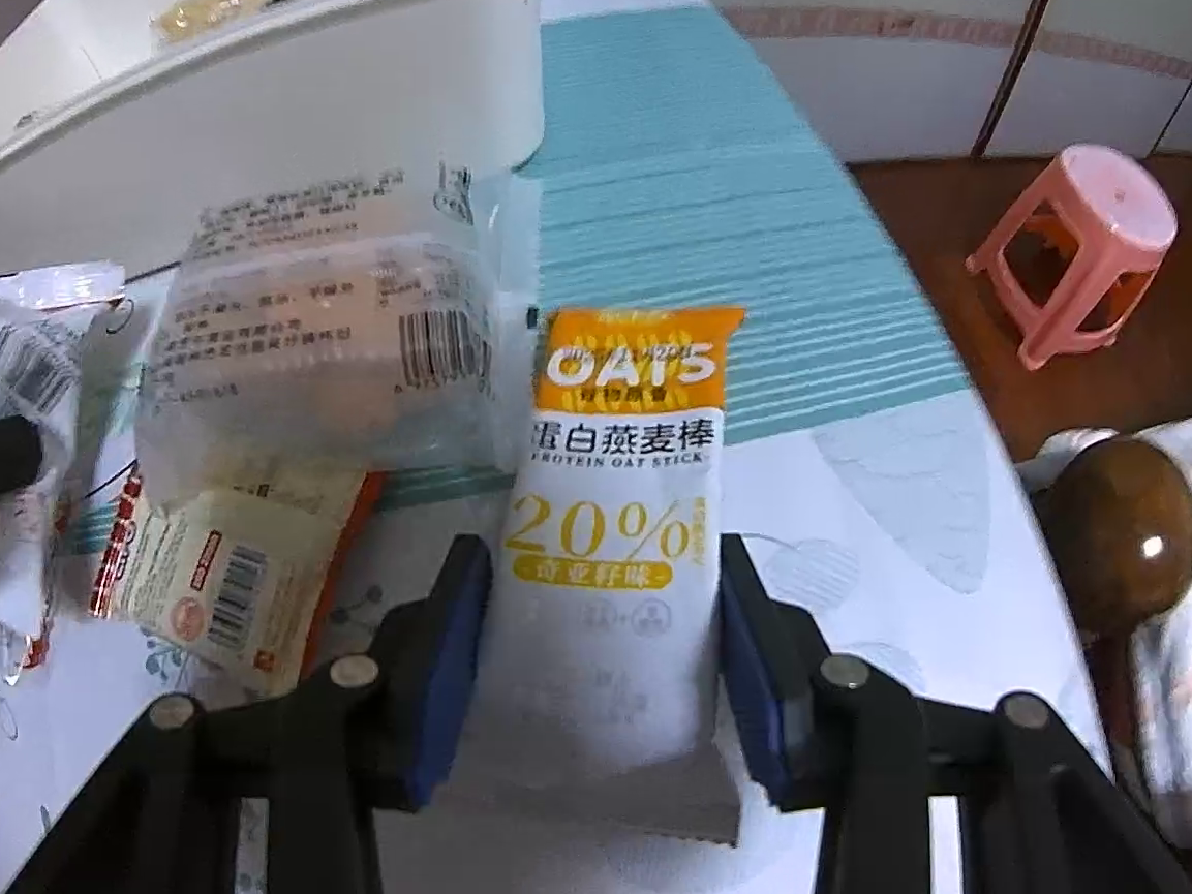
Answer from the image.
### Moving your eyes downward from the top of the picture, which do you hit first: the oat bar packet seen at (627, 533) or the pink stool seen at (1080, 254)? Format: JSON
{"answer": "the pink stool"}

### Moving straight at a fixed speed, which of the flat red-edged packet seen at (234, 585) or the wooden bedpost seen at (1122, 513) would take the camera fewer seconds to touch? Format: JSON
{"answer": "the flat red-edged packet"}

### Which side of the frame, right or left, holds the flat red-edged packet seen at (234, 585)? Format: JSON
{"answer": "left"}

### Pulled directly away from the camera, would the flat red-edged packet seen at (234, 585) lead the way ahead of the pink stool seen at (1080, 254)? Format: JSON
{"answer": "no"}

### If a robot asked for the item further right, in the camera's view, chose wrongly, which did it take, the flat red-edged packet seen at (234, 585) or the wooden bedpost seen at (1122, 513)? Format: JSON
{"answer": "the flat red-edged packet"}

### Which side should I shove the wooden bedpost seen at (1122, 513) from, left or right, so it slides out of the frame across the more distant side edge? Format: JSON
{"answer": "right"}

